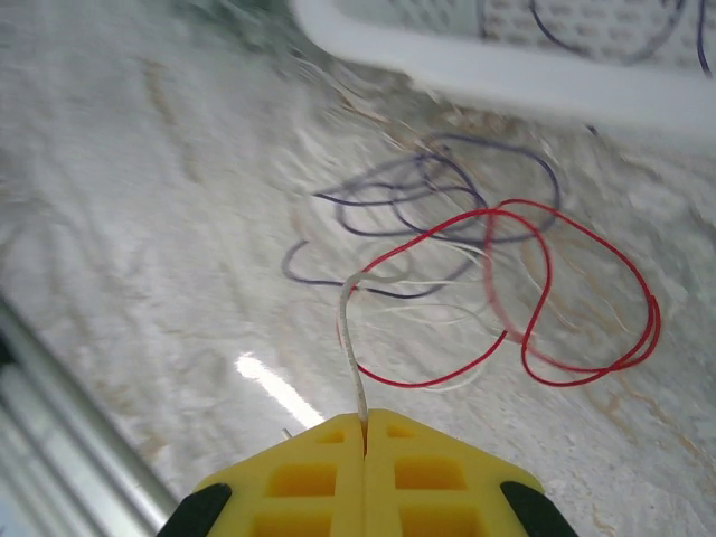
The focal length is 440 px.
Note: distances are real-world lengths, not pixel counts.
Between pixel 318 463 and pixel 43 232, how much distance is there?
0.37 m

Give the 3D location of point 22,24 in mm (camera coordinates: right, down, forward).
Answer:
(-303, -221, 391)

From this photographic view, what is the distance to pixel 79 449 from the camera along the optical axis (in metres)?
0.29

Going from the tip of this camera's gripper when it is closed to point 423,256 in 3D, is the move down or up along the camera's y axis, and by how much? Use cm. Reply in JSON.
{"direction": "up", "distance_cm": 4.2}

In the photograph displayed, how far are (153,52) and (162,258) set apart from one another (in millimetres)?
164

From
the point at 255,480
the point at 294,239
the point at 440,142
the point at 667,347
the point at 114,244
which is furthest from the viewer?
the point at 114,244

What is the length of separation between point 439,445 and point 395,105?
221 millimetres

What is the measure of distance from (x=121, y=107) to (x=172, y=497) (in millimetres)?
281

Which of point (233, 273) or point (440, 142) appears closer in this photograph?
point (440, 142)

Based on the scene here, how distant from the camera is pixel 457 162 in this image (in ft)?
0.78

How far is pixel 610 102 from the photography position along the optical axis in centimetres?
11.8

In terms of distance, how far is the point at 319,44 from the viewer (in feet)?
0.51

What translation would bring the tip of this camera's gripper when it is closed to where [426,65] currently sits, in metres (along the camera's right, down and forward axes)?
(0.020, -0.100, 0.045)

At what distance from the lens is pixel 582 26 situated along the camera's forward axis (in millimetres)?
220

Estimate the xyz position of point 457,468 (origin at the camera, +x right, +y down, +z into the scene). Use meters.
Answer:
(0.015, 0.032, 0.069)

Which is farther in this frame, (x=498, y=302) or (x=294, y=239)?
(x=294, y=239)

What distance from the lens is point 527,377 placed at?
21.0cm

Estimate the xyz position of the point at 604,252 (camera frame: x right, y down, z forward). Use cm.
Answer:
(11.7, -0.8, 20.7)

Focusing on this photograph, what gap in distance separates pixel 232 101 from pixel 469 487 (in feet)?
0.97

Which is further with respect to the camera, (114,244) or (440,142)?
(114,244)

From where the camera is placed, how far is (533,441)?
0.21 meters

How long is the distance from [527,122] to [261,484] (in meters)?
0.22

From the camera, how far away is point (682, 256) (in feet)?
0.64

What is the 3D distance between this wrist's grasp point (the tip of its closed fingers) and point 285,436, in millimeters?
171

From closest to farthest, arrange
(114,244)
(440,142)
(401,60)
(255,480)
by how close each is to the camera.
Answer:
(255,480), (401,60), (440,142), (114,244)

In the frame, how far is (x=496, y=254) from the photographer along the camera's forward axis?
224 mm

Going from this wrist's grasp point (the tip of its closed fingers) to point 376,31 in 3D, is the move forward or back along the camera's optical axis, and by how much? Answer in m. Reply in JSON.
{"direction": "forward", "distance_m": 0.052}
